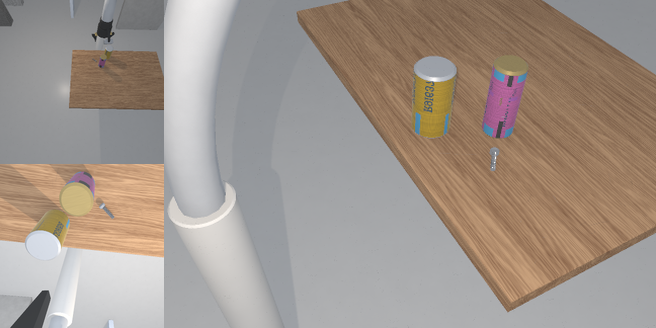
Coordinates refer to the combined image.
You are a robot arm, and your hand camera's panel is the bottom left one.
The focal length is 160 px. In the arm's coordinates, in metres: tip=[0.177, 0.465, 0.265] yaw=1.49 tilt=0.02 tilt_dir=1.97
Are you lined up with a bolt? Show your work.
Bolt: pixel (106, 210)
Going straight down, the gripper lands at: (103, 186)
Gap right in the image ~ 0.006 m
Gap up in the image ~ -0.053 m
Image right, in the arm's axes = (cos(yaw), sin(yaw)) = (cos(1.49), sin(1.49)) = (0.081, 0.997)
Image up, in the arm's axes = (-sin(yaw), cos(yaw)) = (-0.997, 0.081)
Move = gap right * image right + gap up * image up = 0.006 * (0.081, 0.997) + (-0.053) * (-0.997, 0.081) = (0.053, 0.002) m
New position = tip + move = (0.177, 0.465) + (0.053, 0.002) = (0.230, 0.467) m
Distance to move = sqrt(0.053**2 + 0.002**2) = 0.053 m
Lined up (within 0.02 m)? 0.053 >= 0.02, so no
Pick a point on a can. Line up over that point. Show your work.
Can: pixel (78, 195)
Going straight down, the gripper lands at: (103, 186)
Gap right in the image ~ -0.041 m
Gap up in the image ~ 0.014 m, after correcting for the viewing angle (in raw pixels, the point is below the landing spot)
Image right, in the arm's axes = (cos(yaw), sin(yaw)) = (cos(1.49), sin(1.49)) = (0.081, 0.997)
Image up, in the arm's axes = (-sin(yaw), cos(yaw)) = (-0.997, 0.081)
Move = gap right * image right + gap up * image up = -0.041 * (0.081, 0.997) + 0.014 * (-0.997, 0.081) = (-0.017, -0.040) m
New position = tip + move = (0.177, 0.465) + (-0.017, -0.040) = (0.160, 0.425) m
Distance to move = sqrt((-0.017)**2 + (-0.040)**2) = 0.043 m
Lined up before the move (within 0.02 m)? 0.043 >= 0.02, so no
